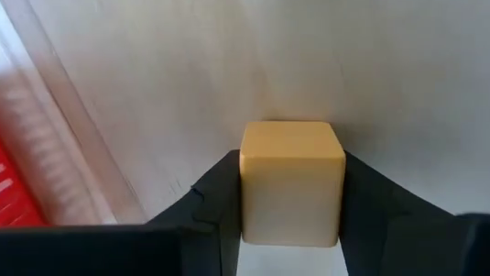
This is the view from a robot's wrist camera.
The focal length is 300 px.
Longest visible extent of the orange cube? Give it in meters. Approx. 0.042 meters.
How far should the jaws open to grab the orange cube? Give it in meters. Approx. 0.029 meters.
